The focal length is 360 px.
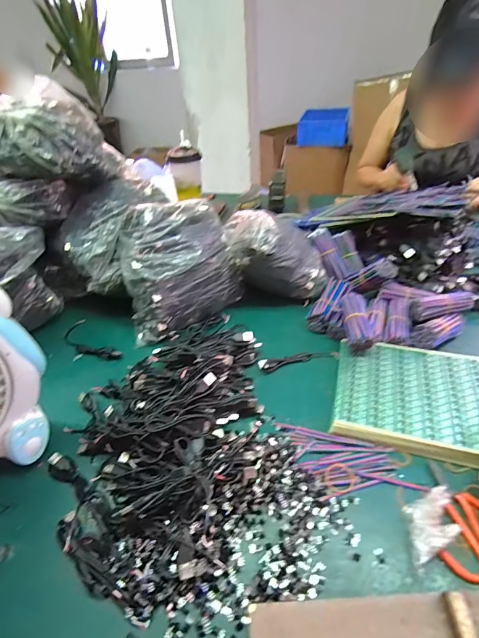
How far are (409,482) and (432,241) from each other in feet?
1.412

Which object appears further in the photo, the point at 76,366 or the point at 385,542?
the point at 76,366

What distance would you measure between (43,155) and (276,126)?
2.173 metres

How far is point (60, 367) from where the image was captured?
60.6 centimetres

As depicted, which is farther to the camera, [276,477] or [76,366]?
[76,366]

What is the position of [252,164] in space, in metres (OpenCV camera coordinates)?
(0.069, -0.842, 1.965)

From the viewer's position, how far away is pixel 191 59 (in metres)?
1.626

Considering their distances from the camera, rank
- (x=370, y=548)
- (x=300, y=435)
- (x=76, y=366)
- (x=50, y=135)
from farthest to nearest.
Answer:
(x=76, y=366) > (x=50, y=135) > (x=300, y=435) > (x=370, y=548)

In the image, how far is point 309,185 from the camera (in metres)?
2.506

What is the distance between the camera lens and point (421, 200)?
2.089 ft

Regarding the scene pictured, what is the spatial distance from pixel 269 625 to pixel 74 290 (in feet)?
2.040

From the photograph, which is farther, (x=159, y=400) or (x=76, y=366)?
(x=76, y=366)

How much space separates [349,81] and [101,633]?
2.854m

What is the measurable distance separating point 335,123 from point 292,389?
7.352ft

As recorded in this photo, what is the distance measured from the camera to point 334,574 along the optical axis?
1.136 feet

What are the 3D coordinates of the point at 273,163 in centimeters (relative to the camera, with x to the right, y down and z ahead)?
(23.7, -109.2, 253.9)

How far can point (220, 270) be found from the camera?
62.6 centimetres

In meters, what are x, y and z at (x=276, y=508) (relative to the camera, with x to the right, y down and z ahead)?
(0.040, 0.206, 0.394)

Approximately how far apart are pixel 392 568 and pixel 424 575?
0.092 ft

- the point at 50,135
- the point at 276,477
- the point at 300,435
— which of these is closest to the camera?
the point at 276,477

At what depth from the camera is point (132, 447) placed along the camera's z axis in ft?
1.397

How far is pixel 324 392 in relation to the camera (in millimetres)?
518

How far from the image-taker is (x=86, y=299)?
84.9 cm
